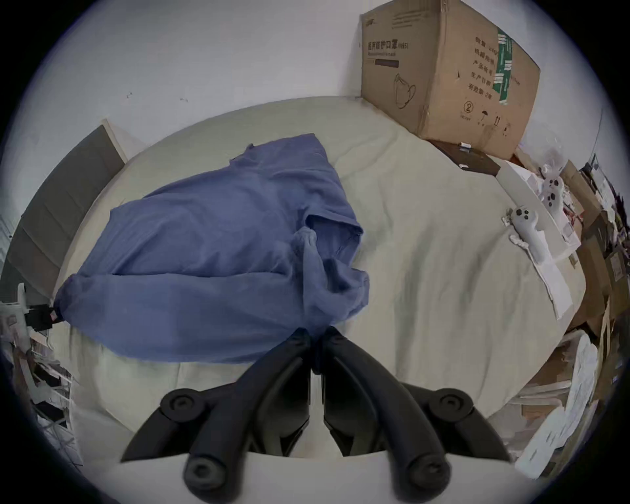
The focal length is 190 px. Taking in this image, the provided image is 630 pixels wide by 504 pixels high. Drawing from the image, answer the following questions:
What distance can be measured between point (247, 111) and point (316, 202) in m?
0.769

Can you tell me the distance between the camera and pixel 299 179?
0.886 ft

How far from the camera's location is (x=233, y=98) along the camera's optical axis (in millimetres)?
670

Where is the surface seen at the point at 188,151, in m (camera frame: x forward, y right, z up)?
(0.456, -0.412, 0.328)

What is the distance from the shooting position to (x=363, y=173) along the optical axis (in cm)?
30.0

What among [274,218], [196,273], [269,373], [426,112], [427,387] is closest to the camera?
[269,373]

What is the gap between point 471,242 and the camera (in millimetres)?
213

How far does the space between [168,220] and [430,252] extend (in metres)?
0.382

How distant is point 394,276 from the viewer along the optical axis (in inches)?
7.67

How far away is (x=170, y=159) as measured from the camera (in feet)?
1.476

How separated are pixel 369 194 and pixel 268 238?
6.52 inches

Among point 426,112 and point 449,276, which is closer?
point 449,276

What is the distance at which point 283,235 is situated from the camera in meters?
0.212

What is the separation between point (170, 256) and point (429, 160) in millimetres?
513

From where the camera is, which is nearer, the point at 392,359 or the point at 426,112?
the point at 392,359

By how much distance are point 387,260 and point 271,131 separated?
467 millimetres

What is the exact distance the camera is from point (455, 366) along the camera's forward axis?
13.2 cm

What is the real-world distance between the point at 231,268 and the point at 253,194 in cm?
12.8

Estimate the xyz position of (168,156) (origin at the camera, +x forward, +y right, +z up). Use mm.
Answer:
(477, -527, 346)

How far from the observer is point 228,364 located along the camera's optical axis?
146mm

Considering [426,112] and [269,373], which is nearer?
[269,373]

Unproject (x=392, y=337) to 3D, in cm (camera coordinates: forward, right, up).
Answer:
(15.9, 7.5, -8.3)

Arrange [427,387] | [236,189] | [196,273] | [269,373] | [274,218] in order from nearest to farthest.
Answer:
[269,373]
[427,387]
[196,273]
[274,218]
[236,189]
